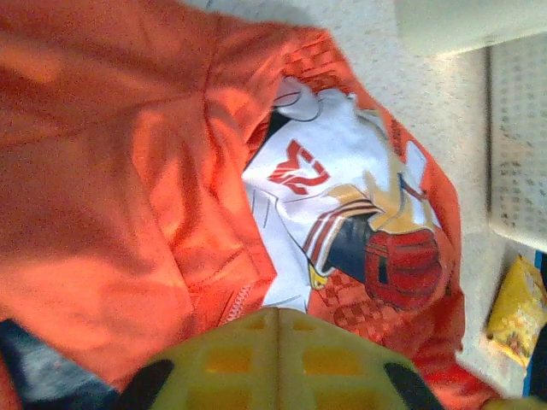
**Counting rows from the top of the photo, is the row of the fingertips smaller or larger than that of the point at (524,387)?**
smaller

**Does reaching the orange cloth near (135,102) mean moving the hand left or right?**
left

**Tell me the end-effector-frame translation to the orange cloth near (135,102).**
left by 5.8 cm / up by 4.9 cm / forward by 6.9 cm

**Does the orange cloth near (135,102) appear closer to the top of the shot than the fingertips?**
yes

